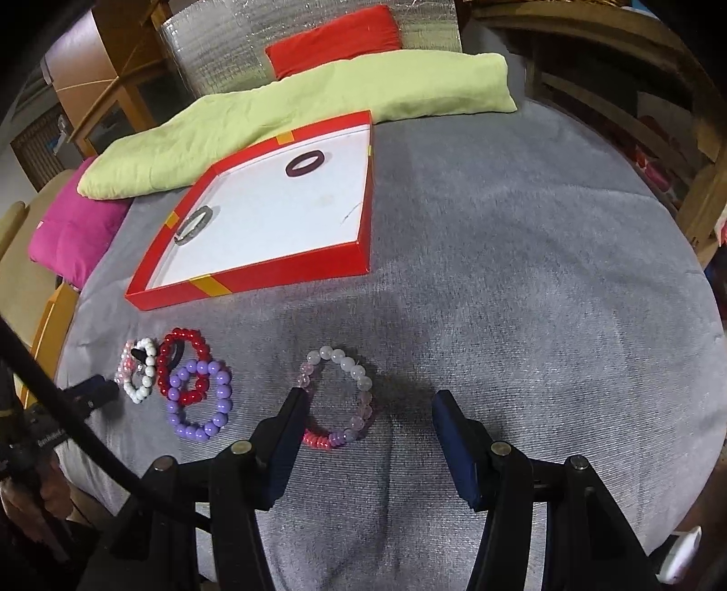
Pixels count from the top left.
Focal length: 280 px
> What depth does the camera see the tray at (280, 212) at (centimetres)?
Approximately 24.7 cm
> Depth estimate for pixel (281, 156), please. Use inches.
Approximately 12.9 in
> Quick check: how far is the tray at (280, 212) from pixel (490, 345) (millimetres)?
Approximately 219 mm
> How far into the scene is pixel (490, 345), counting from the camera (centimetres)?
Approximately 14.4 cm
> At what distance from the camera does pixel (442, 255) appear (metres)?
Approximately 0.184 m
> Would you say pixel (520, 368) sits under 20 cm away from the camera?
Yes
